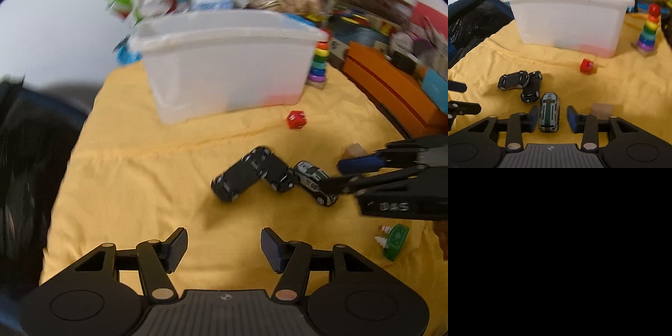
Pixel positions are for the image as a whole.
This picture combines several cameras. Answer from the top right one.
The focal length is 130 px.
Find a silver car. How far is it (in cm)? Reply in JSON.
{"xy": [549, 112], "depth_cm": 14.6}
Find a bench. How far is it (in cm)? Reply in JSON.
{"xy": [632, 93], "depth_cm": 19.4}
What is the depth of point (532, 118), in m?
0.100
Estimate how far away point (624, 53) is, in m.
0.276
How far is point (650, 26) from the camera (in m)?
0.229
